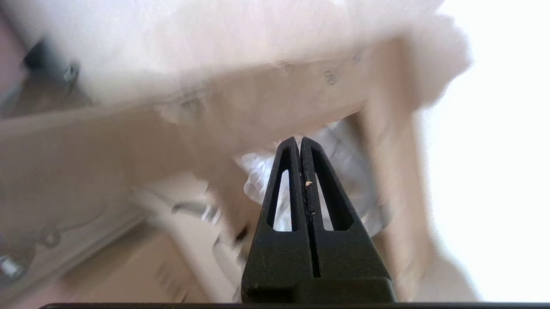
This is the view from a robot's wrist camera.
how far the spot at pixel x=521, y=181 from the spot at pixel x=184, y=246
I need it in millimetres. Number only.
1192
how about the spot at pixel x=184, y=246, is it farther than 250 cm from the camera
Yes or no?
no
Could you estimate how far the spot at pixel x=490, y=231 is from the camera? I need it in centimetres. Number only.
34.4
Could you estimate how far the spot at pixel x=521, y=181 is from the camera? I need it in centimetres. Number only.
29.1
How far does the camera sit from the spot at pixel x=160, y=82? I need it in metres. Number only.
0.582
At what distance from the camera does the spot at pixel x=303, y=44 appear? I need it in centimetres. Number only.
34.8
